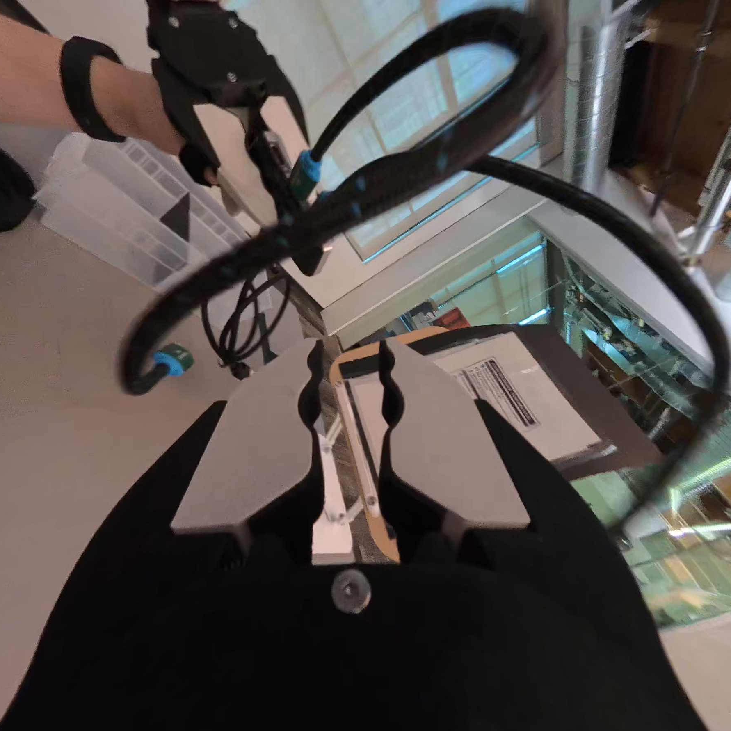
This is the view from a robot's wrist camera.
dist the switch at pixel x=279, y=172 to the green plug at pixel x=173, y=359:
27.7 centimeters.
closer one (the spot at x=669, y=58, the switch at pixel x=279, y=172):
The switch at pixel x=279, y=172.
depth to the green plug at pixel x=173, y=359:
39.4 centimeters.
